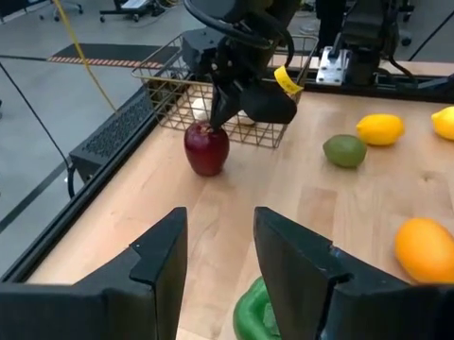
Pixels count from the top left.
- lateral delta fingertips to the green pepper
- 1.6 in to the right
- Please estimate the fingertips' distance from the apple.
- 13.6 in
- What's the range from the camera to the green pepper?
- 10.3 in
